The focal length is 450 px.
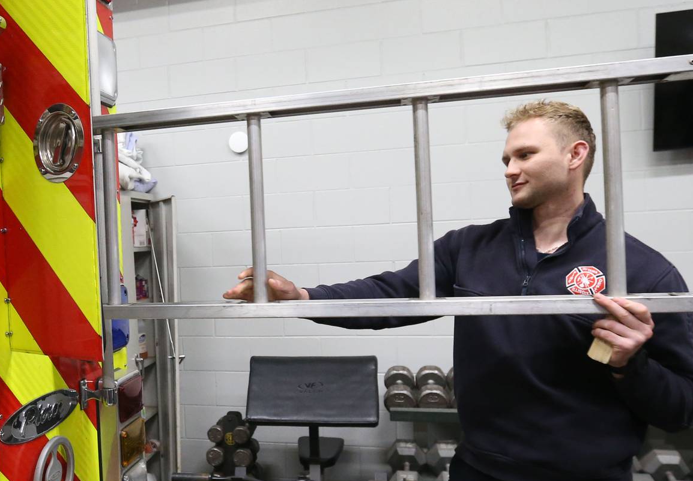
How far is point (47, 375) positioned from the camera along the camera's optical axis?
975 mm

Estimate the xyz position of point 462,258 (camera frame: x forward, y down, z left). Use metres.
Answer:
(1.27, 0.05, -0.32)

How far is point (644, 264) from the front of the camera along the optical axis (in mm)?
1019

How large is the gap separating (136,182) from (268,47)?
1040 mm

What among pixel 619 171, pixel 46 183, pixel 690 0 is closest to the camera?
pixel 619 171

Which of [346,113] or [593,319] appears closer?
[593,319]

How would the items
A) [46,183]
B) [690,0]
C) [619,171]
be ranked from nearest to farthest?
[619,171], [46,183], [690,0]

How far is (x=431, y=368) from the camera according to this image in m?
2.33

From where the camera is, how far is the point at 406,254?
2431 mm

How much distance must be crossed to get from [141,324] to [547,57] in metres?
2.58

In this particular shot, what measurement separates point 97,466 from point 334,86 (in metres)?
2.04

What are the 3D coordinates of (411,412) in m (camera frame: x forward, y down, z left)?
(2.12, 0.79, -0.30)

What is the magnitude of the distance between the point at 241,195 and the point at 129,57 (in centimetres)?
108

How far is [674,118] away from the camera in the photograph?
2111 millimetres

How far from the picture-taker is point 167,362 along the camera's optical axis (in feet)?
8.56

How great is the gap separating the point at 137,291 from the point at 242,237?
2.16ft

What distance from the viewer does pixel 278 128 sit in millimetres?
2507

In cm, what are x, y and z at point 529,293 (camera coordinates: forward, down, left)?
(109, 12, -43)

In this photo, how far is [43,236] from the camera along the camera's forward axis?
35.8 inches

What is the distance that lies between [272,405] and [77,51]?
1569 millimetres

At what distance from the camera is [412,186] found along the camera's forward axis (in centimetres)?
242

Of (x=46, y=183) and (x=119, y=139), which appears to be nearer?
(x=46, y=183)

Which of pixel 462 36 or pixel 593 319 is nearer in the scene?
pixel 593 319
